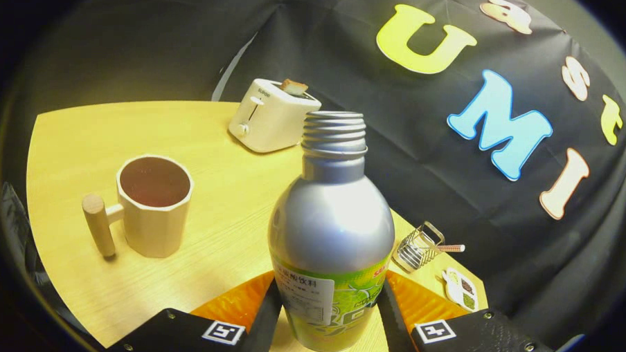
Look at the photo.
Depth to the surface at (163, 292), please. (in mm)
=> ~192 mm
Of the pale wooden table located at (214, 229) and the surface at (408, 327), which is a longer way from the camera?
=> The pale wooden table located at (214, 229)
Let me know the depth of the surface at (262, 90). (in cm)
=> ~48 cm
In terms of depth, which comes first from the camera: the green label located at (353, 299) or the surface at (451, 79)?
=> The green label located at (353, 299)
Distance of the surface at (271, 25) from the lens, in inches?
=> ~32 in
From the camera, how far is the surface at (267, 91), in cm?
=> ~48 cm
